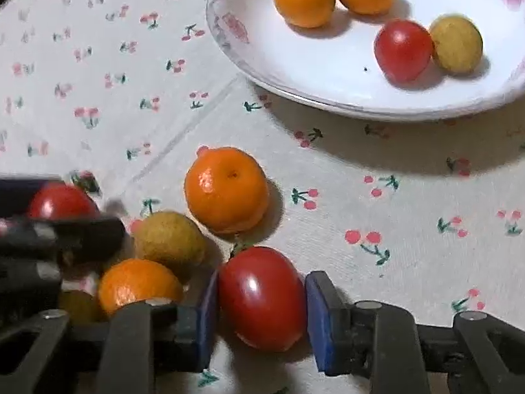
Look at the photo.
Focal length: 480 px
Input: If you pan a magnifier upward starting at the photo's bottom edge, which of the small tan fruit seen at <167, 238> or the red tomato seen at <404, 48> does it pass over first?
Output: The small tan fruit.
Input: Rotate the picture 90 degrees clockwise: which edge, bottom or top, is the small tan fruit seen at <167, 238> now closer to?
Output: Top.
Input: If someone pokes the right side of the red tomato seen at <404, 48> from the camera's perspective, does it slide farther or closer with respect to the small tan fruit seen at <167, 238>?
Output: Closer.
